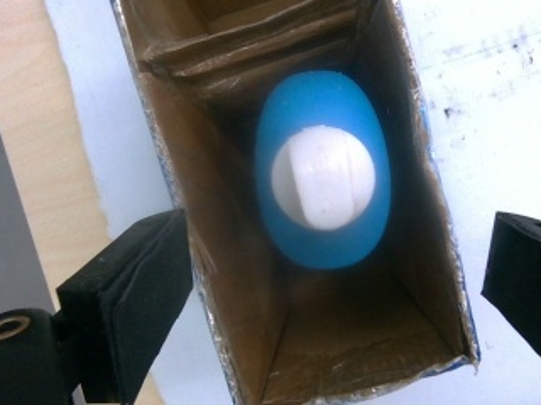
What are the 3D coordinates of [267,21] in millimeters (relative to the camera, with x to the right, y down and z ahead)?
(-1, -73, 148)

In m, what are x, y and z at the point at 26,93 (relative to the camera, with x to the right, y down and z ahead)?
(-0.226, -0.101, 0.359)

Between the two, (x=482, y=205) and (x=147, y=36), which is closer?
(x=147, y=36)

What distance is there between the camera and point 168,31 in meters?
0.180

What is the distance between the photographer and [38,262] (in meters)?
1.066

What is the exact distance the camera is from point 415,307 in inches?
8.11

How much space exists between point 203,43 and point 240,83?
0.203 ft

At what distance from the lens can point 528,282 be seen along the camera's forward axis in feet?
0.249

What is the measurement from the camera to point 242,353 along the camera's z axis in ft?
0.537

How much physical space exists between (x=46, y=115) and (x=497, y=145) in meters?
0.401

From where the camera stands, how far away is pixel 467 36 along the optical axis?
0.286 m

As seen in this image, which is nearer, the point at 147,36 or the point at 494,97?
the point at 147,36

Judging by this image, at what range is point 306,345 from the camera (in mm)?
209

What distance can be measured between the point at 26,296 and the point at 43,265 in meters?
0.874

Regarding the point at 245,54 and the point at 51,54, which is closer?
the point at 245,54

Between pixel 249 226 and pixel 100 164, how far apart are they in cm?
17.9

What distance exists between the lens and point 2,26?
360 mm

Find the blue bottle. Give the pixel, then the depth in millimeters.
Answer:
(323, 181), 106 millimeters
